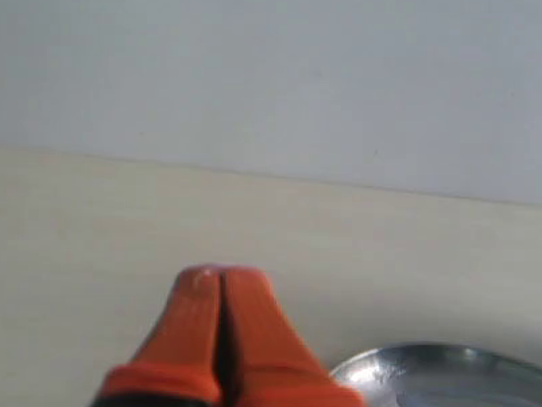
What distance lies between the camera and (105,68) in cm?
63.6

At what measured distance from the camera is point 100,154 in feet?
2.230

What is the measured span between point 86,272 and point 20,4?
0.910ft

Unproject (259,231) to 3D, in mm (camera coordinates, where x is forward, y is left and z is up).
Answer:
(596, 10, -24)

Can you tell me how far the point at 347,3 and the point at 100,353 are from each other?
0.400 m

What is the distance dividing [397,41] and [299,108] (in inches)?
4.56

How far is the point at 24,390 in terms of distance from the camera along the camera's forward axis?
0.387 m

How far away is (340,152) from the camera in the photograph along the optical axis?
710 millimetres

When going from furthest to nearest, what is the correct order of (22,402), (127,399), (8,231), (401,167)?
(401,167) > (8,231) > (22,402) > (127,399)

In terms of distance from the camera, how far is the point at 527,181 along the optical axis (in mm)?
753

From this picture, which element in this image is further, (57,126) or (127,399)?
(57,126)

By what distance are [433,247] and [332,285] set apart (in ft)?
0.440

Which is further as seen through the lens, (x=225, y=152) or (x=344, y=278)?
(x=225, y=152)

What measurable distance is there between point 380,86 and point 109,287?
1.149 feet

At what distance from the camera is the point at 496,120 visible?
0.712 meters

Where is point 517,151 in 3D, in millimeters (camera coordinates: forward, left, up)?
(732, -261, 57)

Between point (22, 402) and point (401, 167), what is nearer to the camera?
point (22, 402)

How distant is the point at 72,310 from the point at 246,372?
1.300ft

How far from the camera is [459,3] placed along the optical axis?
0.648 m

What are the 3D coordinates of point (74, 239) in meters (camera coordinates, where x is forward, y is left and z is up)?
(0.532, 0.159, -0.029)

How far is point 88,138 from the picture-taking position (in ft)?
2.198

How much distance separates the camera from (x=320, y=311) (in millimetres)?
507

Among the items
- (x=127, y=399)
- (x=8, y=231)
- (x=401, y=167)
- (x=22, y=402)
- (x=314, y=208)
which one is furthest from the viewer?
(x=401, y=167)
